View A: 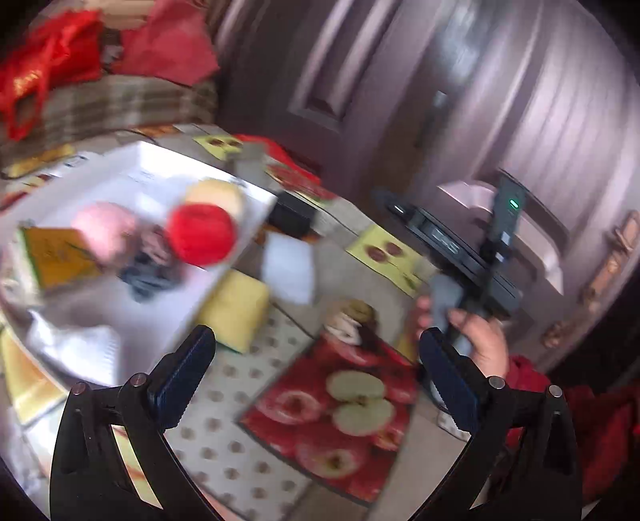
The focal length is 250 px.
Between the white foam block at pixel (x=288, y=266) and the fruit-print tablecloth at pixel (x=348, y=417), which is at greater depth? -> the white foam block
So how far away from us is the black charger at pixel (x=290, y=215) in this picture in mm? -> 313mm
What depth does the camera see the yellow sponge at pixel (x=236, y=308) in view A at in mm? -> 177mm
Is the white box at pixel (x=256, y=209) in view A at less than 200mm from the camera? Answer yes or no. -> no
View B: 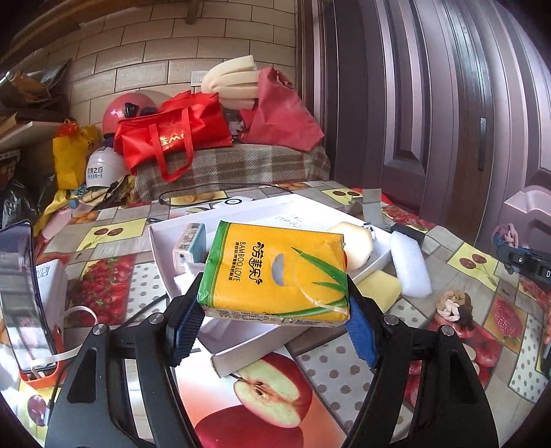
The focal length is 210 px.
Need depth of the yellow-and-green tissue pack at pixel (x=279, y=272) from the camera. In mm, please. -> 94mm
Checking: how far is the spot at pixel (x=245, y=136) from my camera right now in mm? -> 775mm
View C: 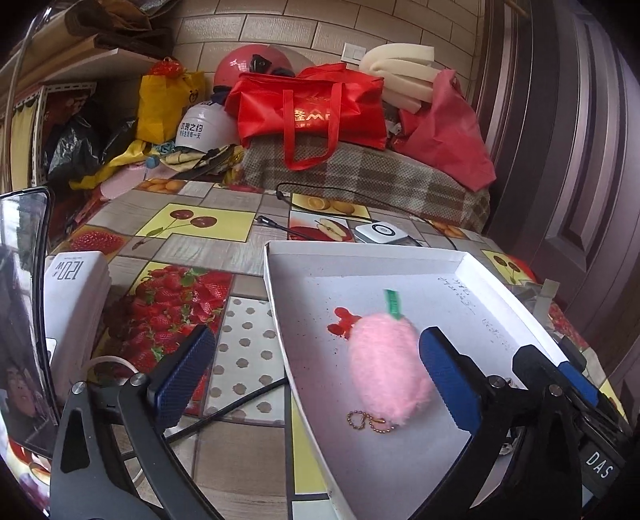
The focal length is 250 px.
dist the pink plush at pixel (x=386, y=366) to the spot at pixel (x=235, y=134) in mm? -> 701mm
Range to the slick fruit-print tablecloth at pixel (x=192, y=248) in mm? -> 266mm
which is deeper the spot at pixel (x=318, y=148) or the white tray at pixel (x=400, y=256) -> the spot at pixel (x=318, y=148)
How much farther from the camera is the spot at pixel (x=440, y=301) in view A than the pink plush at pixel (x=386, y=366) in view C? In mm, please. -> 51mm
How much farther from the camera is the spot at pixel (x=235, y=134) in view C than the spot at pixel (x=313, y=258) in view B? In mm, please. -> 518mm
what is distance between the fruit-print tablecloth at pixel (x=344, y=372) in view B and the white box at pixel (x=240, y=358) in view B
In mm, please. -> 88mm
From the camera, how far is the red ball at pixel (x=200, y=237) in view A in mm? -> 189mm
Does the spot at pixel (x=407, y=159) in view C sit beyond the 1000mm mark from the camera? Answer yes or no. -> no
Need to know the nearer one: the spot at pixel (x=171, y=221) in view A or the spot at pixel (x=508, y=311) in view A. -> the spot at pixel (x=508, y=311) in view A
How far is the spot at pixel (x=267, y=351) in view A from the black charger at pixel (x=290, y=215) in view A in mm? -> 181mm
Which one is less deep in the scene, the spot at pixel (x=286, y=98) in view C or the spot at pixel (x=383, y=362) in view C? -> the spot at pixel (x=383, y=362) in view C
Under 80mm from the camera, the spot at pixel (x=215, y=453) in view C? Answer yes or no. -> no
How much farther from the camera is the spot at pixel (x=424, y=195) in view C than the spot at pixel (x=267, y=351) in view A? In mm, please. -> 406mm
